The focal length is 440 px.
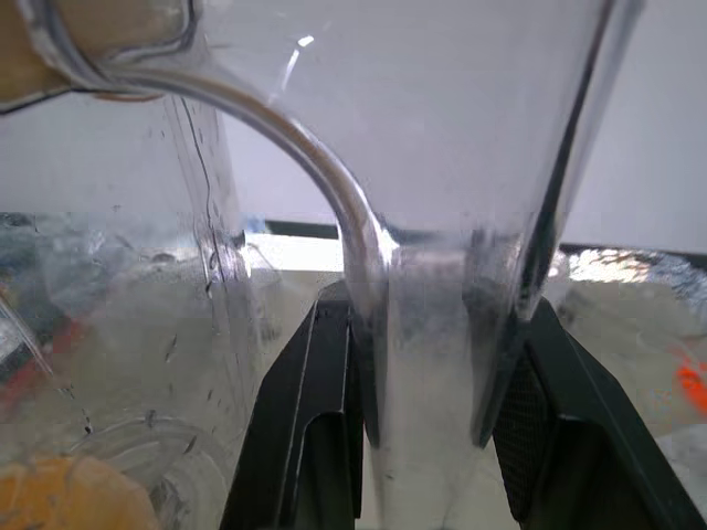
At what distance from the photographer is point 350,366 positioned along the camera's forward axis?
0.067 meters

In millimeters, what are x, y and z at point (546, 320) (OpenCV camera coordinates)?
(32, 9, 70)

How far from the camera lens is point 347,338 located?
2.70 inches

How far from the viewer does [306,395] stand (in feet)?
0.205

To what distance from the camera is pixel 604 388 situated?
0.065 meters

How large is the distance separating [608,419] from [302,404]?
43mm

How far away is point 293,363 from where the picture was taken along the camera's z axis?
6.7 cm

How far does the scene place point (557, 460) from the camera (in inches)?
2.46

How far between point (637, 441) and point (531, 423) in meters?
0.013

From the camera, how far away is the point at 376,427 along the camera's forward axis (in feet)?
0.273

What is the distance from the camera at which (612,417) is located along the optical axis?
0.200 feet

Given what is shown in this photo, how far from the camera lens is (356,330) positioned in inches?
2.73

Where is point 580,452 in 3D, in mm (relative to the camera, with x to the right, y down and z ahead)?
(33, 26, 61)

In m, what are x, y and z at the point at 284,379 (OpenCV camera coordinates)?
(-0.009, 0.017, 0.064)
